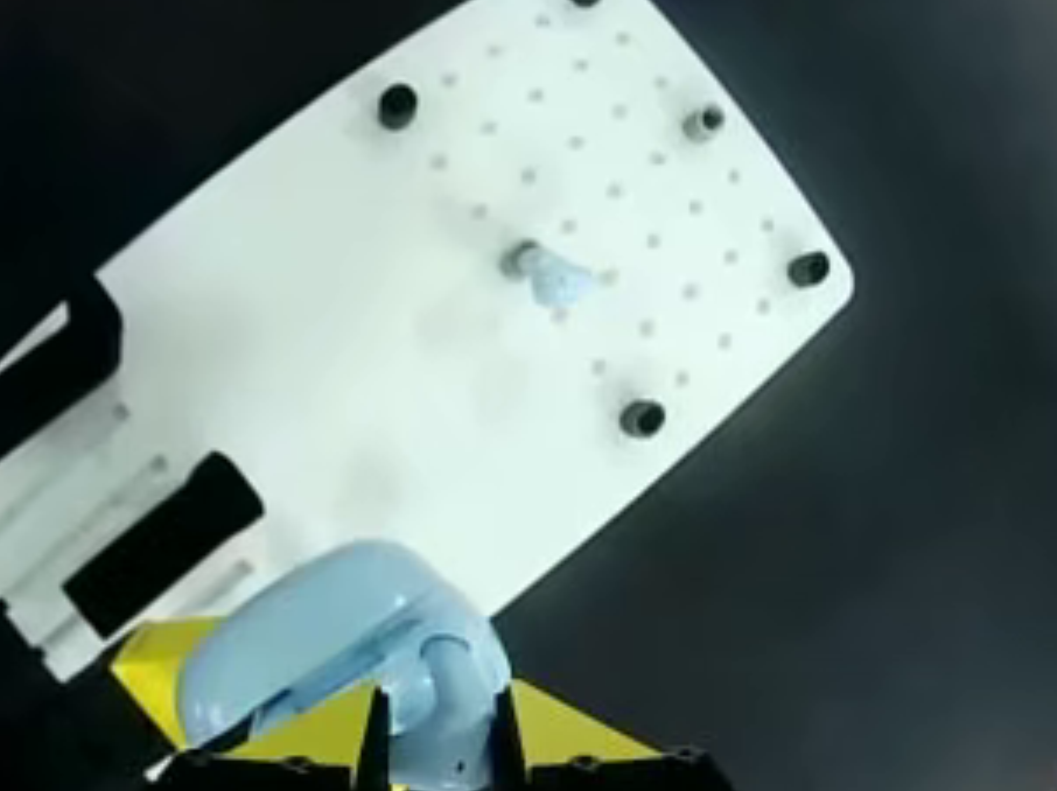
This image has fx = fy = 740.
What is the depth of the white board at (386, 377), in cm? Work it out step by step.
True size ≈ 15.9 cm
Edges: (224, 169), (540, 575)
Size in pixels = √((540 - 224)² + (575 - 169)²) = 514 px
Depth = focal length × true size / size in pixels = 740 × 15.9 / 514 = 22.9 cm
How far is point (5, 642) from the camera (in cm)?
20.6
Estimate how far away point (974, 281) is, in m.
0.254
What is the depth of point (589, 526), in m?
0.228
